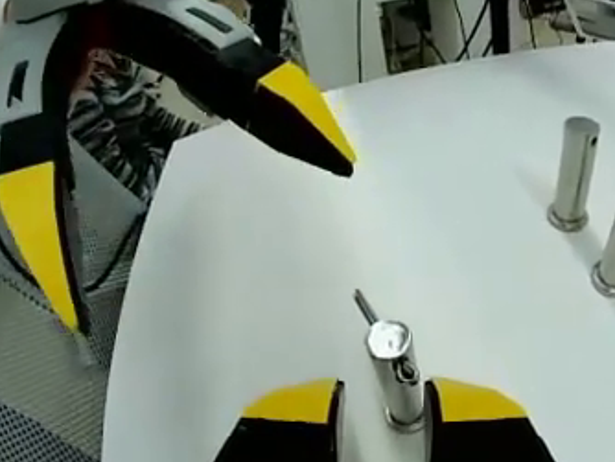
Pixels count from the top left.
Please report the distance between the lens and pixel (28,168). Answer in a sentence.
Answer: The image puts pixel (28,168) at a depth of 8.7 centimetres.
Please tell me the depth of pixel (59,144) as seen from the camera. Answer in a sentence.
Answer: The camera sees pixel (59,144) at a depth of 9.7 centimetres.
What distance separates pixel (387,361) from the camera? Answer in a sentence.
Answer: Seen from the camera, pixel (387,361) lies at a depth of 10.2 centimetres.
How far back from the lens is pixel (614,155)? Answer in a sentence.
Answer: Measured from the camera, pixel (614,155) is 22.3 centimetres away.
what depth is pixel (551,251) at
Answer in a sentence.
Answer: Seen from the camera, pixel (551,251) lies at a depth of 18.2 centimetres.
